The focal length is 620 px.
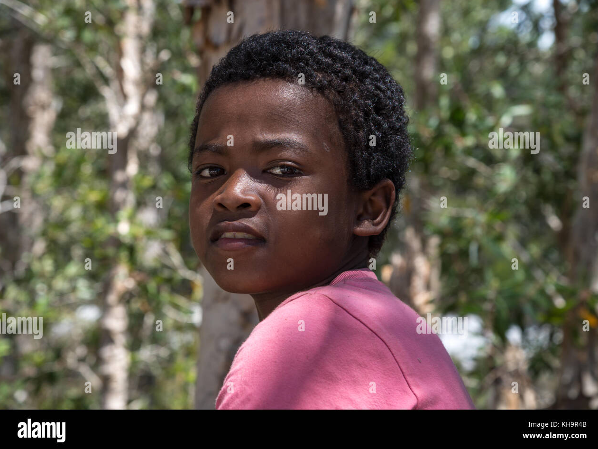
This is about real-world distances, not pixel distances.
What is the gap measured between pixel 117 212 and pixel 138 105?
98cm

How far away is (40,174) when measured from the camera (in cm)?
611

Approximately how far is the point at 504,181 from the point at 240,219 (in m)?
3.97

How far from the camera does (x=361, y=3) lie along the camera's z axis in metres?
7.56

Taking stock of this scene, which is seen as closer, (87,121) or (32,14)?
(32,14)

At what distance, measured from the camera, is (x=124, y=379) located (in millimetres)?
5754

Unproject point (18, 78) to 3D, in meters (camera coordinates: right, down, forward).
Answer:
(-3.07, -1.60, 6.83)

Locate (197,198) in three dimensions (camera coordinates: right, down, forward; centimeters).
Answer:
(-26, -7, 158)

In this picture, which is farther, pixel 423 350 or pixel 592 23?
pixel 592 23

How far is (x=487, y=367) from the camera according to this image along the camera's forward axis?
19.7 feet

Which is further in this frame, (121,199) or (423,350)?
(121,199)

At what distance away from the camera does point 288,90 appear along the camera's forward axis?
147 centimetres

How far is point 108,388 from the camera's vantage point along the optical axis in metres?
5.62

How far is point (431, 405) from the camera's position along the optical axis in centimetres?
121

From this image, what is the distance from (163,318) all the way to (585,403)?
472 centimetres

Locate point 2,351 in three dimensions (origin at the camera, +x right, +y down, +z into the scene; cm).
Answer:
(-265, 114, 555)

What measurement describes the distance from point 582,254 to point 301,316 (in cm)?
373

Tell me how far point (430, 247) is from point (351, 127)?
5116 mm

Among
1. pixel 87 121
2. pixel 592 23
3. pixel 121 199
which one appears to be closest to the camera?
pixel 121 199

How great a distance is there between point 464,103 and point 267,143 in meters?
4.45

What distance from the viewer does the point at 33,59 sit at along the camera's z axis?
818cm

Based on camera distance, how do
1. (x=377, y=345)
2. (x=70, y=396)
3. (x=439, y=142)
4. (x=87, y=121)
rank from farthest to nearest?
(x=87, y=121) > (x=70, y=396) > (x=439, y=142) > (x=377, y=345)

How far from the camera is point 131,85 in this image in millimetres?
5676
